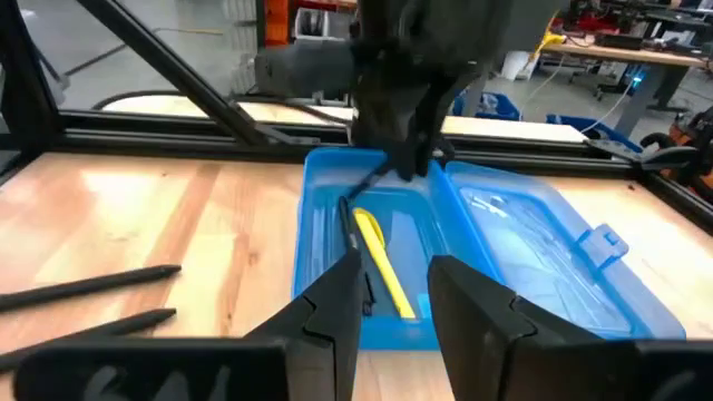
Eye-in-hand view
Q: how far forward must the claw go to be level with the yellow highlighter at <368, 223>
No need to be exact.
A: 20 centimetres.
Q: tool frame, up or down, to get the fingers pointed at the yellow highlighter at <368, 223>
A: Down.
